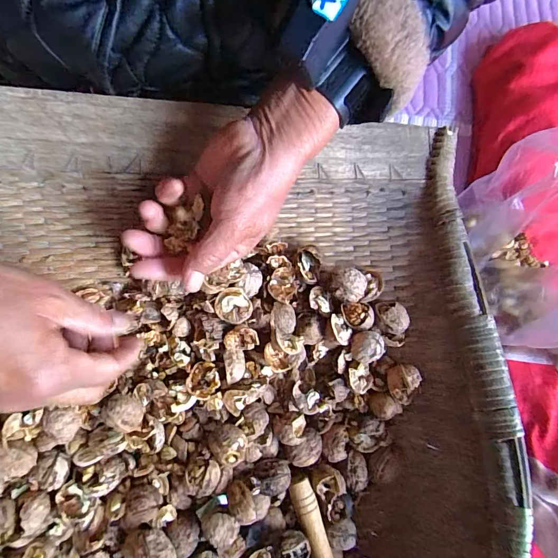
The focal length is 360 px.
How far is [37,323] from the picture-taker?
187 mm

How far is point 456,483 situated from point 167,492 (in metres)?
0.263

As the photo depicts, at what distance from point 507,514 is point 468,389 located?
10.0cm

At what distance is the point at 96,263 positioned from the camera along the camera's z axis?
300 mm

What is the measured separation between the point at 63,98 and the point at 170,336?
20.1cm

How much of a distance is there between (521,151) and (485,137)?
0.178m

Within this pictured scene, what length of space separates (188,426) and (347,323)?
0.563 ft

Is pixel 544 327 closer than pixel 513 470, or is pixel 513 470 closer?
pixel 513 470

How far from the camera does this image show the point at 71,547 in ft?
1.035

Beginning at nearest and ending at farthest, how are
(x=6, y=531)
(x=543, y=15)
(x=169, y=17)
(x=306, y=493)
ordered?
(x=169, y=17)
(x=6, y=531)
(x=306, y=493)
(x=543, y=15)

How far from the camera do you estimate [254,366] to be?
1.086 feet

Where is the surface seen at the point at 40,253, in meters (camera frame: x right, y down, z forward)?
(-0.185, -0.020, 0.284)

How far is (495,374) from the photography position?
1.041ft

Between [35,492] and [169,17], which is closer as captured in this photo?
[169,17]

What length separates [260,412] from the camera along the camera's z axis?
33.0 centimetres

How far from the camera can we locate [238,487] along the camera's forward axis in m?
0.312

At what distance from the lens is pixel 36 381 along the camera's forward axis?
0.601 feet

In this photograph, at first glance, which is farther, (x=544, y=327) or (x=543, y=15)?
(x=543, y=15)

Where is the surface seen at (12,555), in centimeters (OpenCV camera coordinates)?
(-21.0, 21.8, 28.8)

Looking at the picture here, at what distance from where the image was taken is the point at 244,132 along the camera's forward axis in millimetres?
244

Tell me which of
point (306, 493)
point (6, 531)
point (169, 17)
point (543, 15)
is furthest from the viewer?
point (543, 15)

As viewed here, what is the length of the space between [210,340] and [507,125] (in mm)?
449

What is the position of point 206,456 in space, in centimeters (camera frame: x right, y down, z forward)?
(-6.2, 15.3, 31.4)
